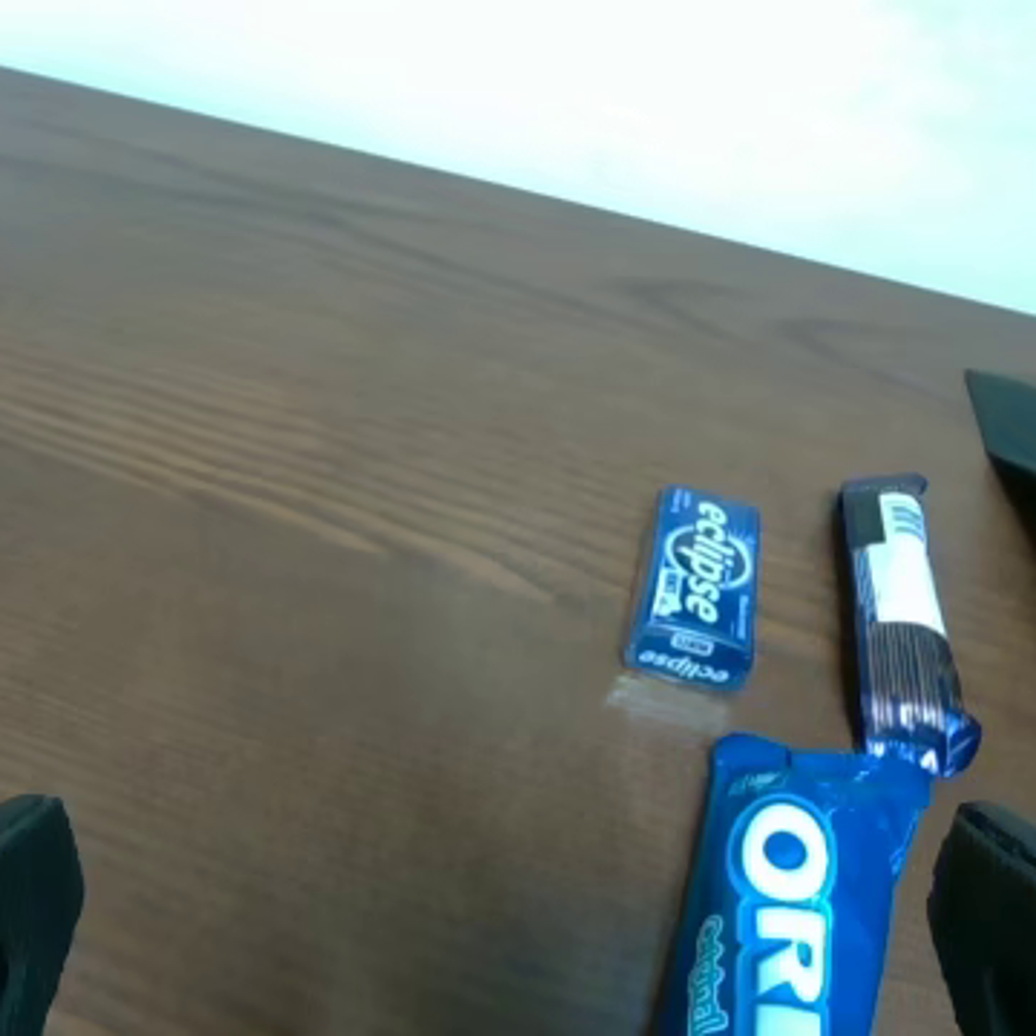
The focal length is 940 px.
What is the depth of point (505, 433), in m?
0.397
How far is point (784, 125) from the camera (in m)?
0.572
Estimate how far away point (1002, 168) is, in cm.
56.4
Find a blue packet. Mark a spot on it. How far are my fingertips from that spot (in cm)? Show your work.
Where the fingertips would meet: pixel (490, 851), depth ≈ 9.5 cm
Blue packet: pixel (815, 810), depth ≈ 23.4 cm
Forward = object depth - fingertip depth = 23.4 - 9.5 = 13.9 cm
Right of the fingertips ≈ 8.0 cm
Down from the fingertips ≈ 3.9 cm
Distance = √(forward² + right² + down²) = √(13.9² + 8.0² + 3.9²) = 16.5 cm
